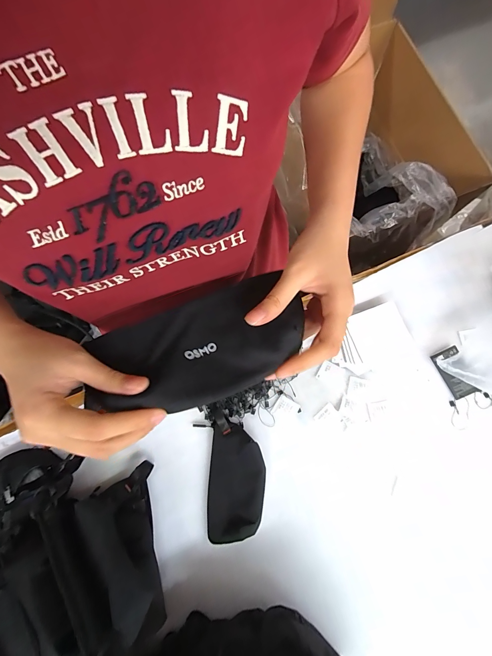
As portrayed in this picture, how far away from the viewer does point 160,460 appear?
1.737 feet

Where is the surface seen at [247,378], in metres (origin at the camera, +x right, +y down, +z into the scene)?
(0.001, 0.040, 0.234)

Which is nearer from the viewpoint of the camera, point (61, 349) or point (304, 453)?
point (61, 349)

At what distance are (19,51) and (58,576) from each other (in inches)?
20.64

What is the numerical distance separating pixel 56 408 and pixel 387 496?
0.567 metres

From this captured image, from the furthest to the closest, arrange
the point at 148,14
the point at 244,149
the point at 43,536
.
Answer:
the point at 43,536, the point at 244,149, the point at 148,14

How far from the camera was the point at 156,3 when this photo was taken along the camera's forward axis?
0.441ft

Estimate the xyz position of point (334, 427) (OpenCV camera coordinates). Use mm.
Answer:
(160, 181, 542)

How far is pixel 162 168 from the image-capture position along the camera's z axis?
17.6 cm

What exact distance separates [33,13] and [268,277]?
22.2cm

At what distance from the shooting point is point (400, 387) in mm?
555

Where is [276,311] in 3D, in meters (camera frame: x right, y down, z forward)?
(0.024, -0.013, 0.236)

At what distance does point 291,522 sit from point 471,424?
14.85 inches

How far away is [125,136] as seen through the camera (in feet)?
0.538

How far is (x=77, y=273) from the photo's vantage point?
0.210 metres

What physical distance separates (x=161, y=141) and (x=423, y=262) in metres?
0.620

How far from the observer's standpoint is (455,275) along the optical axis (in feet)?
2.006

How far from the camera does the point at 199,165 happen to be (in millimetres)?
179

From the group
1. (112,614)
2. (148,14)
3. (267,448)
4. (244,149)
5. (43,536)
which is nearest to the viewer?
(148,14)

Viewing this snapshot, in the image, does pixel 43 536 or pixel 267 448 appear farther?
pixel 267 448

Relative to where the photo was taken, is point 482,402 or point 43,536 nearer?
point 43,536

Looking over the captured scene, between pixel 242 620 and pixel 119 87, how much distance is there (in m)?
0.647

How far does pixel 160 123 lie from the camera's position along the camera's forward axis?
163mm
